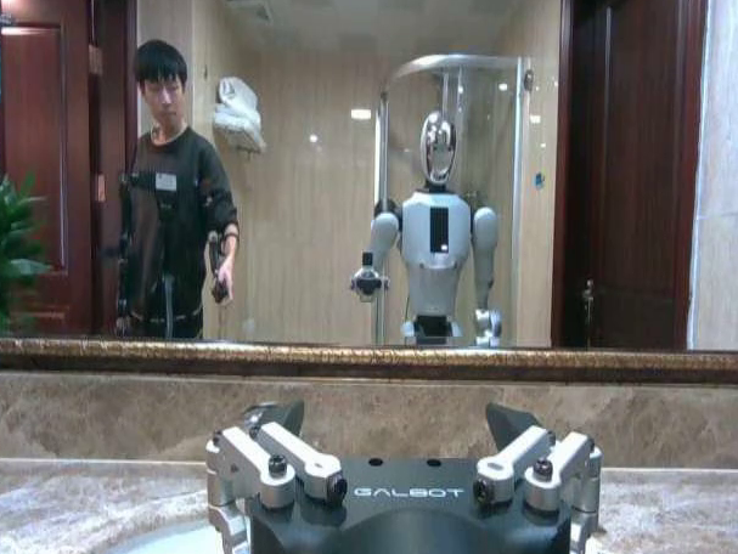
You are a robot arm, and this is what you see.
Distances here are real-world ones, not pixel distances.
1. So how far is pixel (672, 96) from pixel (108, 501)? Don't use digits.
one hundred eighty-seven centimetres
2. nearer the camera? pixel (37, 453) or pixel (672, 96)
pixel (37, 453)
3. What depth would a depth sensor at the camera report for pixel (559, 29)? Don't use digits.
two hundred fourteen centimetres
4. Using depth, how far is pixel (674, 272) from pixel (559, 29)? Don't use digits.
one hundred twenty-four centimetres
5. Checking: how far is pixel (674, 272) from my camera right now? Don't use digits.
one hundred forty-two centimetres
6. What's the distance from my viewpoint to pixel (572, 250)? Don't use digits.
two hundred two centimetres
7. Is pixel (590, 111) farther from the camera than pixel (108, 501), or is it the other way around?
pixel (590, 111)
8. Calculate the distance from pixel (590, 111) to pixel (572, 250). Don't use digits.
fifty-two centimetres
